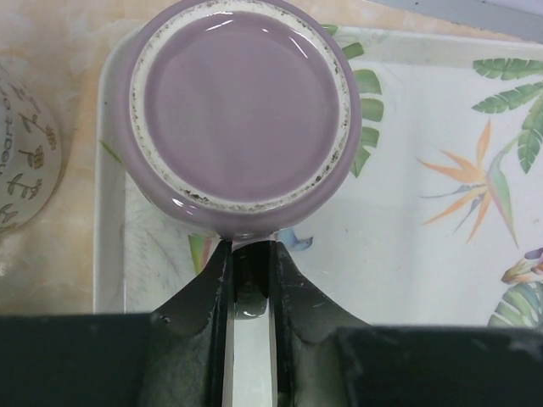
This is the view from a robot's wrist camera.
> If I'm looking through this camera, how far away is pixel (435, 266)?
~22.2 centimeters.
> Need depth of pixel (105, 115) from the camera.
~18.1 centimeters.
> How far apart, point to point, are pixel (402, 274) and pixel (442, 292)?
~2.8 centimeters.
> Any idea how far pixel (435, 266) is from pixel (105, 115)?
~20.3 centimeters.
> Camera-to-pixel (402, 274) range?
~21.7 centimeters.
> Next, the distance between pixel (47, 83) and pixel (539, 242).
~30.6 centimeters.
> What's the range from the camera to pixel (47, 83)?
~18.8 centimeters.
